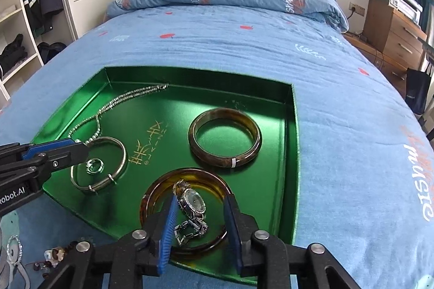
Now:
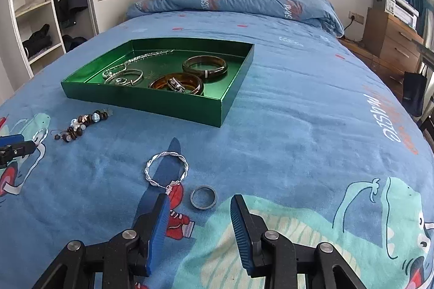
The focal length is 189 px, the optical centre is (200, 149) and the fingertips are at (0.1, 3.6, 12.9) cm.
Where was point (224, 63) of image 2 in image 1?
[255, 129]
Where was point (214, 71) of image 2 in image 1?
[244, 157]
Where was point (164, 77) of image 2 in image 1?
[166, 179]
